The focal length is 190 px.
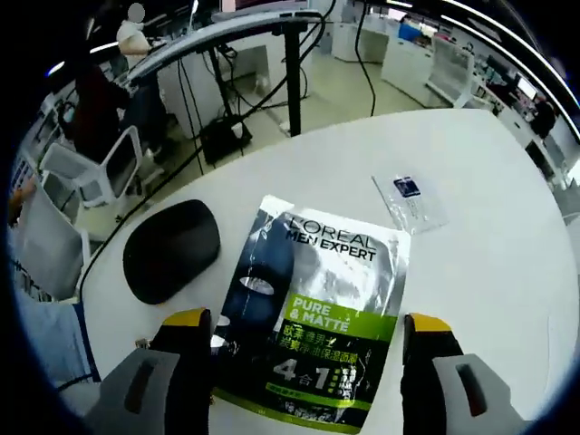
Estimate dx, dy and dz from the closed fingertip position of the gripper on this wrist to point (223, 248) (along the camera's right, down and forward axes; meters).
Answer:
(-0.069, -0.040, 0.004)

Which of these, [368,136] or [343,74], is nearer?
[368,136]

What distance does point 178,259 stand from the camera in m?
0.113

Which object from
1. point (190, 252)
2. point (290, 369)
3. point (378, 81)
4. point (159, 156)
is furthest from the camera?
point (378, 81)

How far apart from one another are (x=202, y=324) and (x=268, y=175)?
0.416 ft

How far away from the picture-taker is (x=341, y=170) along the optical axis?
6.42 inches

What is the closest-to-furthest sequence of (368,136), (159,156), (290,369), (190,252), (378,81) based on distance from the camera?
(290,369)
(190,252)
(368,136)
(159,156)
(378,81)

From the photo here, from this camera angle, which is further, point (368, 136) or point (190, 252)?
point (368, 136)

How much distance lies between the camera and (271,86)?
48.38 inches

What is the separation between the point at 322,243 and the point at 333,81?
7.436 feet

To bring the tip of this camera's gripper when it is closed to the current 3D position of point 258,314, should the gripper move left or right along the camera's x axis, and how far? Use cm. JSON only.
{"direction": "left", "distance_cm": 3.9}

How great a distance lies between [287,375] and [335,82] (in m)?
2.333

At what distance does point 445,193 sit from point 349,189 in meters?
0.109

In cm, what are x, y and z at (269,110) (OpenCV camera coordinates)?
(-26.9, -96.7, 135.5)

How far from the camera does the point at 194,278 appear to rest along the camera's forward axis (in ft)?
0.399

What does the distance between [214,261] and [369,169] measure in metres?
0.153

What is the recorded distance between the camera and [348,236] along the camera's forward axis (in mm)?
134

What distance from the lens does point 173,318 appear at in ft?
0.274

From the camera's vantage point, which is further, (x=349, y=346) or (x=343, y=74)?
(x=343, y=74)

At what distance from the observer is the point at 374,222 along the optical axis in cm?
14.1

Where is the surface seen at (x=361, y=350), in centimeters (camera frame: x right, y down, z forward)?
(3.7, 7.7, 9.9)

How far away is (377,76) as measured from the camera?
184.6 cm

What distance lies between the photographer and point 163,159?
1.150m

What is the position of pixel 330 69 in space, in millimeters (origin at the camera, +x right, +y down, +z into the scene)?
(368, -2079, 1871)

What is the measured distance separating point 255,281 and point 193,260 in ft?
0.154

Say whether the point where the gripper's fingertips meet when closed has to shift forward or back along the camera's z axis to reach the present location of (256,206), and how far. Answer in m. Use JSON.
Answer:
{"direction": "forward", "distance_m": 0.019}

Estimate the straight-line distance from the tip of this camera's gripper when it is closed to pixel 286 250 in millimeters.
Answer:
45
